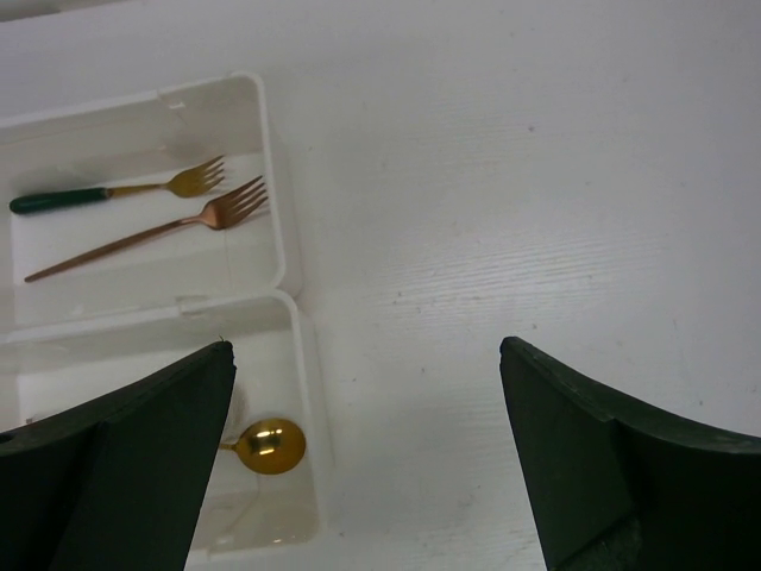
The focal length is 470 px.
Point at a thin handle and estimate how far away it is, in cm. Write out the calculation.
Location: (49, 201)
Edges: (9, 207), (108, 191)
Size in pixels = sqrt((108 - 9)**2 + (207 - 191)**2) = 100 px
Actual size ~ 8.4 cm
Distance = focal length * actual size / size in pixels = 470 * 8.4 / 100 = 39.5 cm
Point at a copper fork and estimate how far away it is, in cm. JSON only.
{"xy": [226, 211], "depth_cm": 36.6}
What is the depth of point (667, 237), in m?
0.34
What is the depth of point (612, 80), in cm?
36.4
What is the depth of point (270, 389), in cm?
35.0
